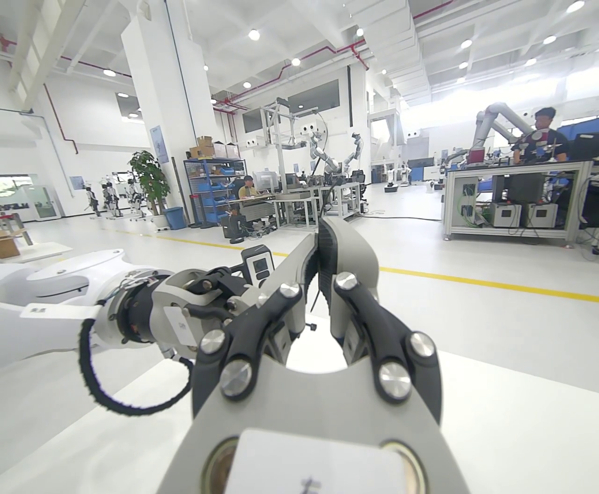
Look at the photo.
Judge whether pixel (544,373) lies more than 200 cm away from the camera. No.
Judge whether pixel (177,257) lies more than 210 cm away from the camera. Yes.
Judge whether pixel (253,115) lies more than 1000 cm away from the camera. No.
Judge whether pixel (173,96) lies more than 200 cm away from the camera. Yes.
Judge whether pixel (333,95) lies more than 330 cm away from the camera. Yes.
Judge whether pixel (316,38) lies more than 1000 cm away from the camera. No.
